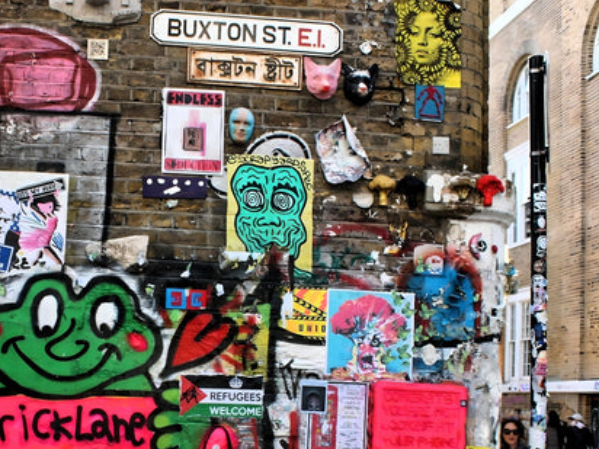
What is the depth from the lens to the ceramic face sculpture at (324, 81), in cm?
536.3
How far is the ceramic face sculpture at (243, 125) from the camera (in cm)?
533.2
